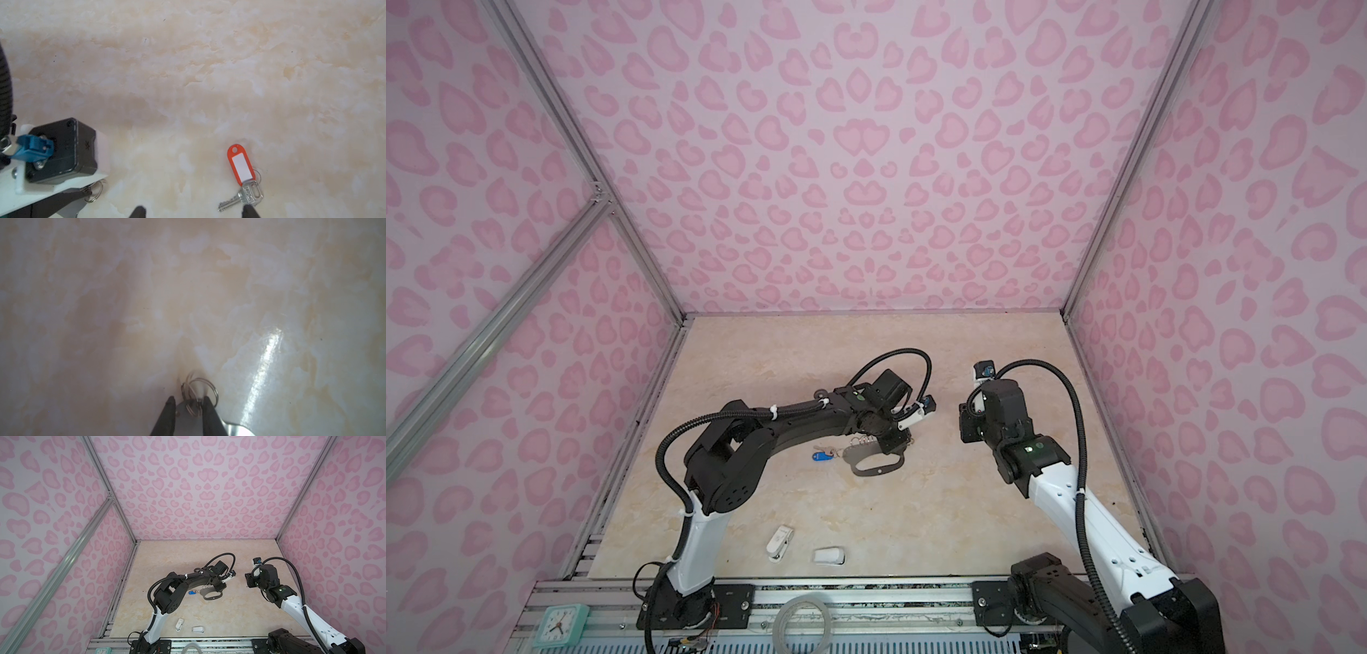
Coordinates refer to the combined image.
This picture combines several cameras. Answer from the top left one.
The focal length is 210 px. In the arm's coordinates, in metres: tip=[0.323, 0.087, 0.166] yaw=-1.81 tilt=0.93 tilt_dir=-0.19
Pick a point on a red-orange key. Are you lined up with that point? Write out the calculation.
Red-orange key: at (241, 164)
Where the gripper would land if lowered vertically: (198, 212)
Gap right in the picture: about 0.051 m
Gap up in the picture: about 0.044 m
Picture right, in the arm's axes = (cos(yaw), sin(yaw)) = (cos(-1.81), sin(-1.81)) = (-0.237, -0.972)
Picture up, in the arm's axes = (-sin(yaw), cos(yaw)) = (0.972, -0.237)
Move = gap right * picture right + gap up * picture up = 0.051 * (-0.237, -0.972) + 0.044 * (0.972, -0.237) = (0.031, -0.060) m
Target = tip + move = (0.323, 0.087) + (0.031, -0.060) = (0.354, 0.027) m
Distance to move = sqrt(0.031^2 + (-0.060)^2) = 0.068 m
Lined up (within 0.02 m)? 0.068 >= 0.02, so no
